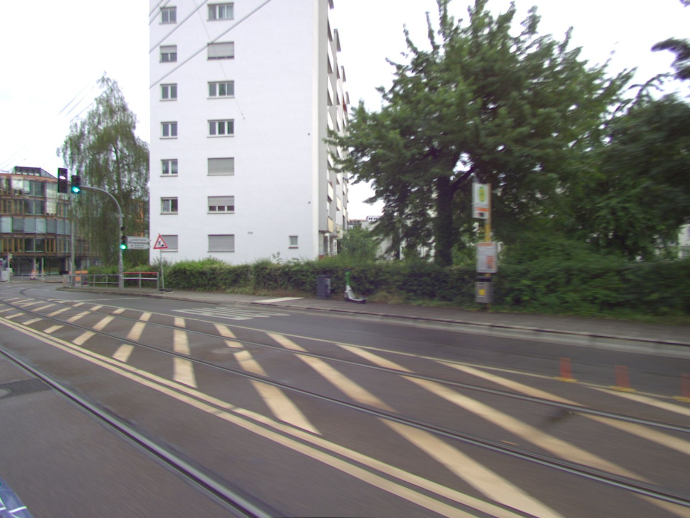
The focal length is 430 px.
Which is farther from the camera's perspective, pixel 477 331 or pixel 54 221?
pixel 54 221

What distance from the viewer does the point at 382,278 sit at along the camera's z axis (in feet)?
49.8

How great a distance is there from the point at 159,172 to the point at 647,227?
98.1 ft

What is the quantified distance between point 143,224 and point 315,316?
88.2ft

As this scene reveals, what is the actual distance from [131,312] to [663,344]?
14.6 m

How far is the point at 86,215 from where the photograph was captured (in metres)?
33.6

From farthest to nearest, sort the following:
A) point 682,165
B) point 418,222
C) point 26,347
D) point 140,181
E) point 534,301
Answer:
point 140,181 → point 418,222 → point 534,301 → point 682,165 → point 26,347

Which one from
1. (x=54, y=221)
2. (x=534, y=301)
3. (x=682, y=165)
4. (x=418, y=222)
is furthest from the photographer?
(x=54, y=221)

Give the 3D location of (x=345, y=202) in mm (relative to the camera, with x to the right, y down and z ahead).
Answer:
(29, -7331, 57659)

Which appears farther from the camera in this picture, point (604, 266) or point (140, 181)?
point (140, 181)

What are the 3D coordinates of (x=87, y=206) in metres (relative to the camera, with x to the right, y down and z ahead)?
(-21.69, -4.26, 35.12)

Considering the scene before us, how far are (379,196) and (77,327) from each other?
39.6ft

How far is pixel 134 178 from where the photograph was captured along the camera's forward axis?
34.6 m

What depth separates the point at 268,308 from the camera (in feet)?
49.0

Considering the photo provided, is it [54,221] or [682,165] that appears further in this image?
[54,221]

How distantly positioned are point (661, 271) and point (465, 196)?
7900mm

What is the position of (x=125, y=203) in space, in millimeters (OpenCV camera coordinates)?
(-18592, -4551, 35518)

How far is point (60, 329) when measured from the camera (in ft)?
33.8

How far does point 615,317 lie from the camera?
1057 centimetres

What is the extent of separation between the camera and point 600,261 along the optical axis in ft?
37.4

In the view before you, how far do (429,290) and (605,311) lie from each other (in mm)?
4808

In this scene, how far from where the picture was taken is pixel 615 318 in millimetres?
10515

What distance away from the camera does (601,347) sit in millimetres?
8370
